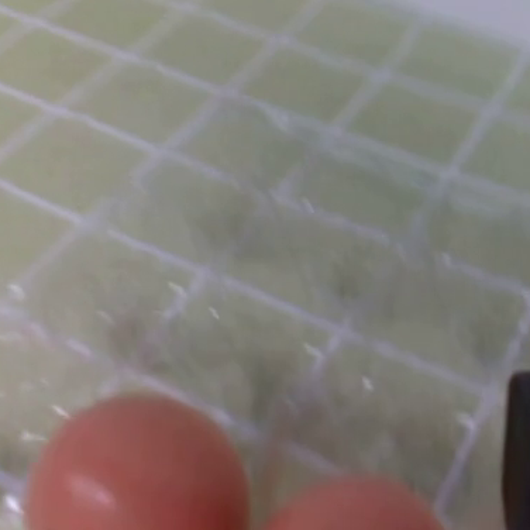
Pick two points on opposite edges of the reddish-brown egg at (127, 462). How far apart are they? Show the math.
True size ~ 4.4 cm
Edges: (37, 462), (240, 462)
Size in the image = 240 - 37 = 203 px
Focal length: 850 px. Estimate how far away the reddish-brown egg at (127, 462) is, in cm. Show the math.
Distance from the camera = focal length * true size / size in the image = 850 * 4.4 / 203 = 18.4 cm
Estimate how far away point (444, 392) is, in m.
0.253
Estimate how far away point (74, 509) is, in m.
0.177
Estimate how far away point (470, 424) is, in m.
0.246
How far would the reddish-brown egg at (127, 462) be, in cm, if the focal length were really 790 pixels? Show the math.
Distance from the camera = focal length * true size / size in the image = 790 * 4.4 / 203 = 17.1 cm
